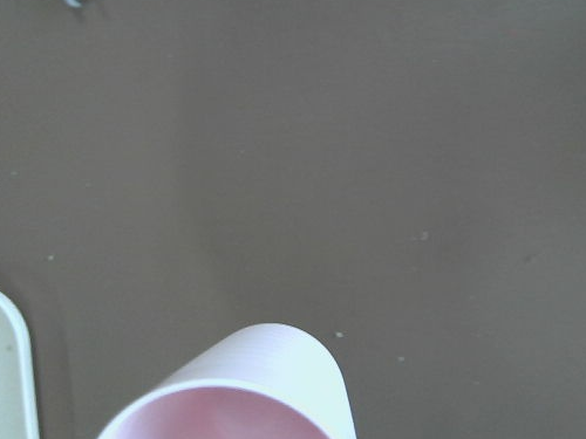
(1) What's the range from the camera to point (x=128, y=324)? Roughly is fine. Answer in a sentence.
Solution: Point (x=128, y=324) has a depth from the camera of 30cm.
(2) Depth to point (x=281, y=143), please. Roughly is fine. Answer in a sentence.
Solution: The estimated depth of point (x=281, y=143) from the camera is 27cm.
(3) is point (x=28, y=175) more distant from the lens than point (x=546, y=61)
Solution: yes
